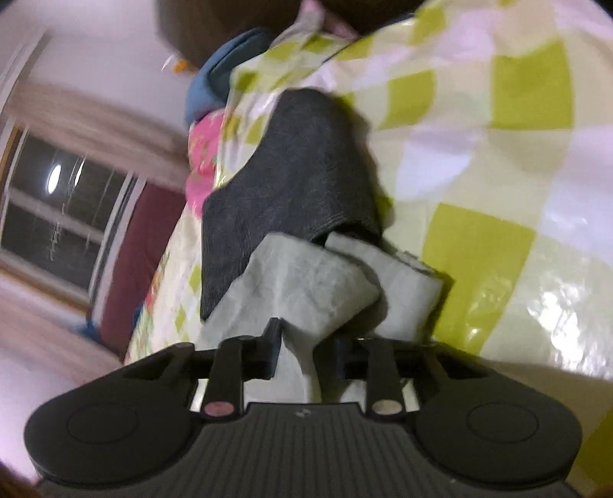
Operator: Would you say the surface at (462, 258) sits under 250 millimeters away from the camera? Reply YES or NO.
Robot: YES
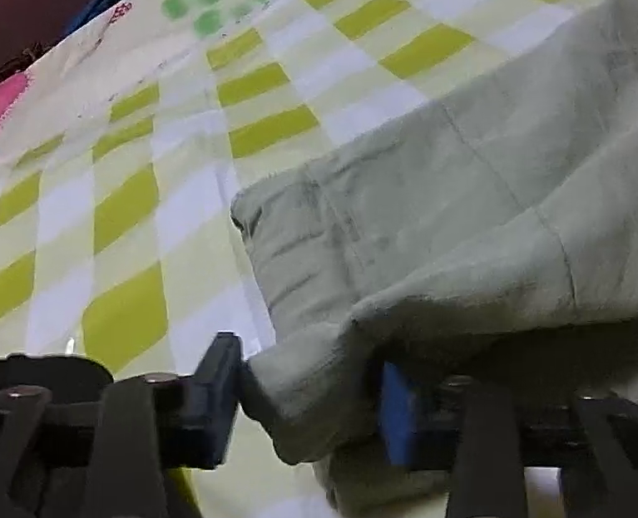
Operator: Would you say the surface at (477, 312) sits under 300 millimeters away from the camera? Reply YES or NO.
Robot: YES
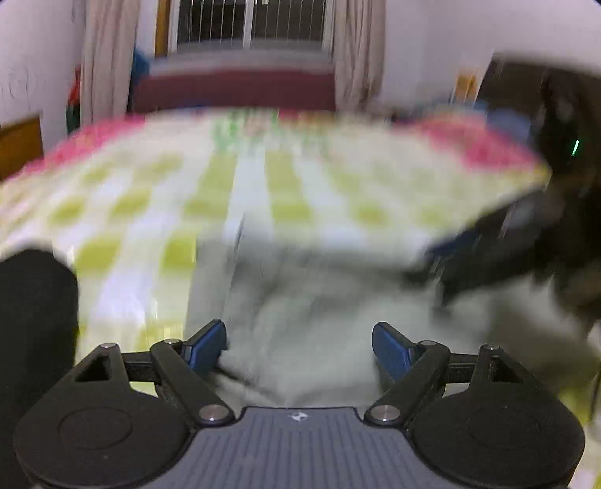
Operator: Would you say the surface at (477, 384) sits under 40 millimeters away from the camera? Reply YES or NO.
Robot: NO
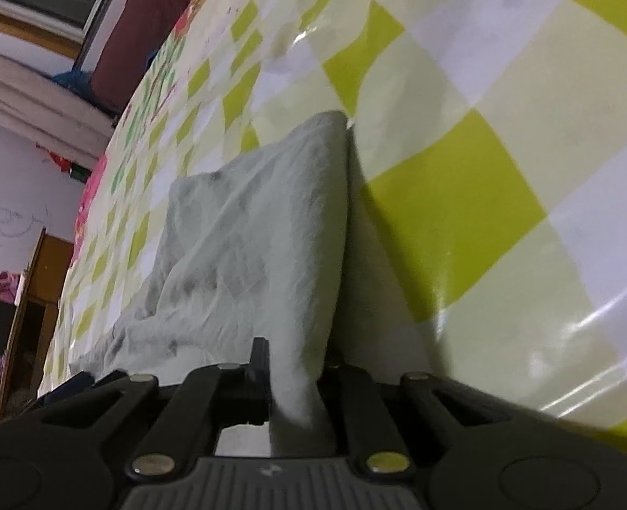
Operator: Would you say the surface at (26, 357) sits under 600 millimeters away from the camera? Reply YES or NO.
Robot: NO
